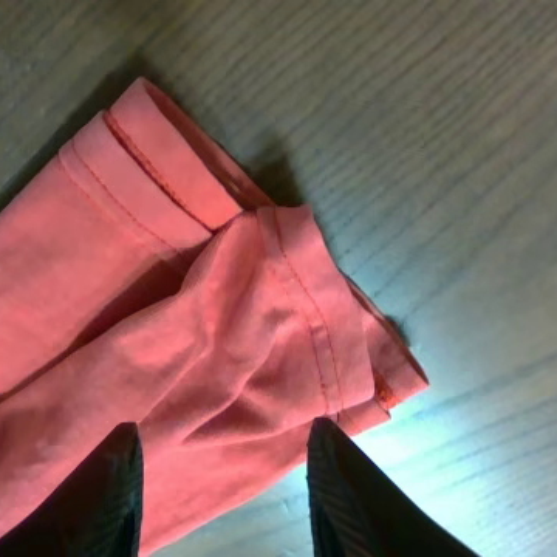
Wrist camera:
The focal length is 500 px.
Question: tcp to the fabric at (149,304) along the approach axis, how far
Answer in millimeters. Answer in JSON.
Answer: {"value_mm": 84}

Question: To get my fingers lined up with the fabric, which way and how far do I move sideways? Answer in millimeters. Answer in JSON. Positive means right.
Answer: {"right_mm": -26}

